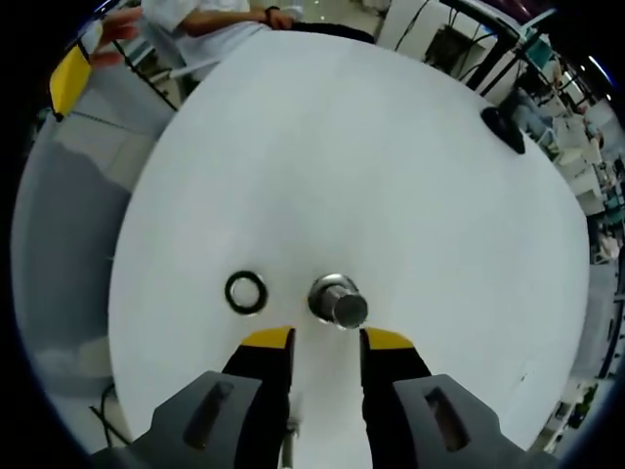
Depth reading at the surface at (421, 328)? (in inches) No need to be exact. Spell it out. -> Six inches.
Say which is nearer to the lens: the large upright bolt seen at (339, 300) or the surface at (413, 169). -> The large upright bolt seen at (339, 300).
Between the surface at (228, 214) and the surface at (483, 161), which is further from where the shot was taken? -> The surface at (483, 161).
